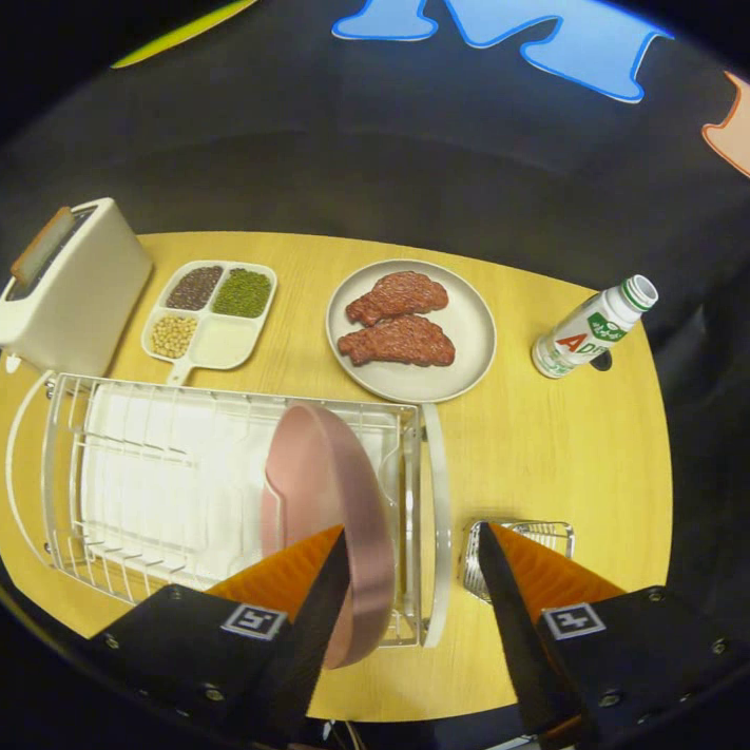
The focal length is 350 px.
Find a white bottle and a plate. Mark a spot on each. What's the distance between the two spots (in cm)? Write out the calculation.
White bottle: at (602, 320), depth ≈ 31.0 cm
Plate: at (405, 383), depth ≈ 38.0 cm
Difference in the image plane ≈ 21.4 cm
Depth difference = 38.0 - 31.0 = 7.0 cm
Total distance = sqrt(difference in the image plane^2 + depth difference^2) = sqrt(21.4^2 + 7.0^2) = 22.5 cm
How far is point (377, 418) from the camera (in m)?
0.346
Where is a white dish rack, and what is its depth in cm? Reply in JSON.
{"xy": [152, 446], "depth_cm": 28.1}
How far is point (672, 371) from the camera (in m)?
0.700
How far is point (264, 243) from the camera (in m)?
0.419
